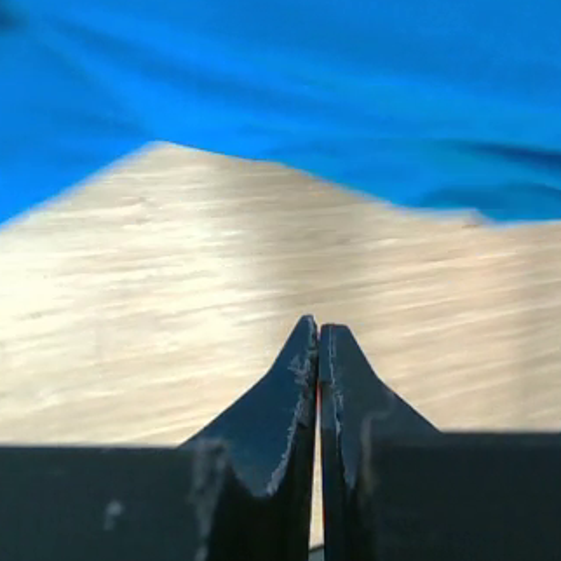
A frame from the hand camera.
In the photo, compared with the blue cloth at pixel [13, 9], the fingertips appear lower.
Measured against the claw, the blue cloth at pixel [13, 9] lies left.
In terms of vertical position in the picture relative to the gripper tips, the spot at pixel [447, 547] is further down.
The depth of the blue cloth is 12.8 in.
